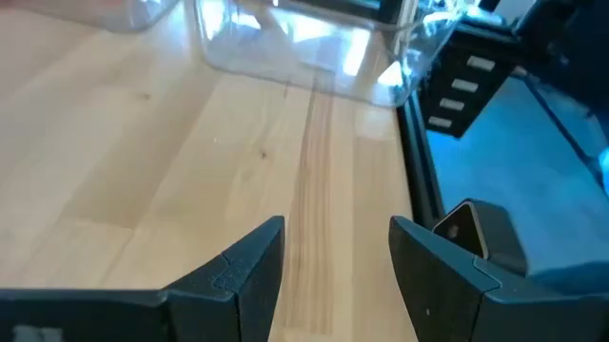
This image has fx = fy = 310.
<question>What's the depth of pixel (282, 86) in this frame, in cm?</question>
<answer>33.3 cm</answer>
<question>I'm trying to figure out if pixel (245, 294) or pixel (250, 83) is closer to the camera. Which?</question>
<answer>pixel (245, 294)</answer>
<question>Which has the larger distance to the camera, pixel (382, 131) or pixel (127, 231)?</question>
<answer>pixel (382, 131)</answer>
